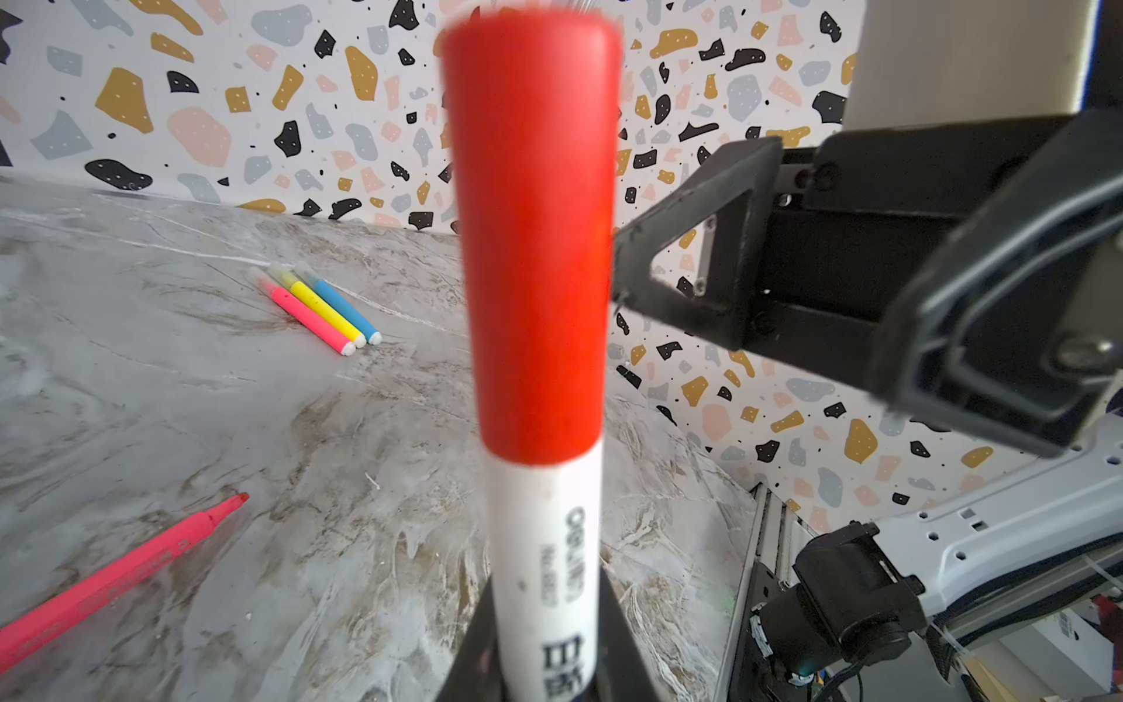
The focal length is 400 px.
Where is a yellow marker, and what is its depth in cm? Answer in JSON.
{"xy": [282, 274], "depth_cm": 42.7}
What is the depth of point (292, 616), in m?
0.23
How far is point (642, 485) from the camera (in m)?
0.51
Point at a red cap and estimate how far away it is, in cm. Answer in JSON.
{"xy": [532, 66], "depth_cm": 3.2}
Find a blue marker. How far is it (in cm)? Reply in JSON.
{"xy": [317, 284], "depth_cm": 44.6}
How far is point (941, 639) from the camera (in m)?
0.57
